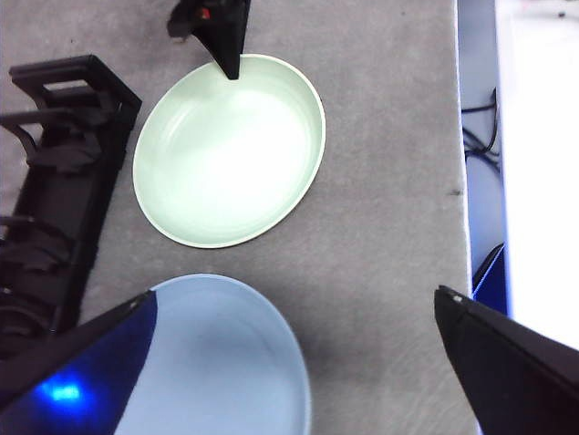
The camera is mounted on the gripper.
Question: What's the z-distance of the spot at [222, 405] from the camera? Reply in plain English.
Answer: 13.1 inches from the camera.

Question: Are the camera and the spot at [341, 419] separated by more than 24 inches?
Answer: no

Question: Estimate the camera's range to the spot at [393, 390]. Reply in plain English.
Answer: Its depth is about 11.8 inches.

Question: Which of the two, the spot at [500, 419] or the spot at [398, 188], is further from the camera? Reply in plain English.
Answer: Probably the spot at [398, 188].

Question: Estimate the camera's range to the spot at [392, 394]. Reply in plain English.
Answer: Its depth is about 11.7 inches.

